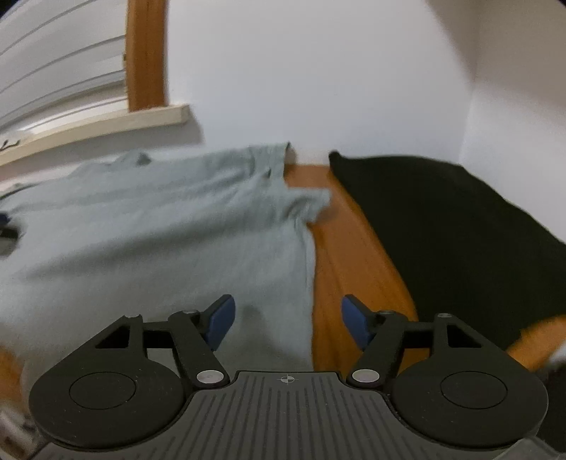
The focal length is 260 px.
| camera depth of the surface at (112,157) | 40.1 cm. |
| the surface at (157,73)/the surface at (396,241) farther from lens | The surface at (157,73). |
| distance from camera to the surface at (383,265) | 23.8 cm. |
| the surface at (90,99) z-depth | 39.5 cm. |
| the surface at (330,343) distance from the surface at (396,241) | 14.1 cm. |
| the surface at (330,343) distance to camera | 16.4 cm. |
